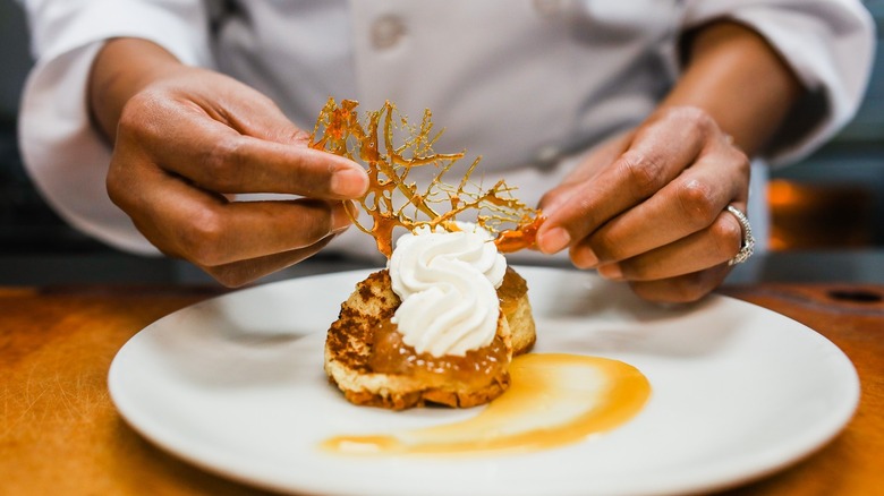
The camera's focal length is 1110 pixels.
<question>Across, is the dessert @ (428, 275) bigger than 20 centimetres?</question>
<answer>no</answer>
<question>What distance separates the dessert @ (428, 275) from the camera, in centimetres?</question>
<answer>about 38.8 centimetres</answer>
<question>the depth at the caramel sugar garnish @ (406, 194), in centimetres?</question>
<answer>about 39.9 centimetres</answer>
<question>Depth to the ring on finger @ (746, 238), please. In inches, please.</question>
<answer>about 16.8 inches</answer>
